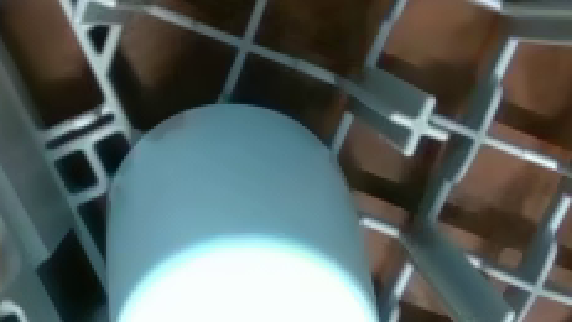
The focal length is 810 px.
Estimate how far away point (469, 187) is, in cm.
26.7
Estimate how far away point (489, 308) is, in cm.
18.7
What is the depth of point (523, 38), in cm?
22.9
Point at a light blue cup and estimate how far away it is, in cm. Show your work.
Location: (241, 281)
Opposite edges: (110, 307), (366, 265)
Size in the image = √((366 - 110)² + (307 - 265)²) = 259 px
Real size ≈ 5.6 cm
Depth = focal length × real size / size in the image = 810 × 5.6 / 259 = 17.5 cm
